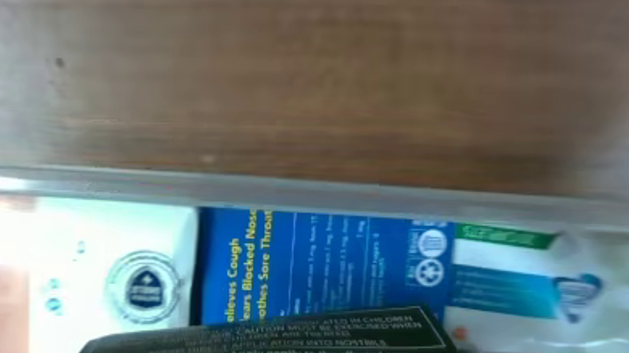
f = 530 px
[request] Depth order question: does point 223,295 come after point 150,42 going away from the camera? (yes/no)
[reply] No.
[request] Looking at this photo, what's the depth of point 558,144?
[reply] Around 8.2in.
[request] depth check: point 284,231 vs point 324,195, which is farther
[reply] Point 324,195.
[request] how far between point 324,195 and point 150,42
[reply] Around 3.3in.
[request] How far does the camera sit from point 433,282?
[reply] Around 6.5in.
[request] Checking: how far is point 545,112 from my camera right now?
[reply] Around 8.1in.
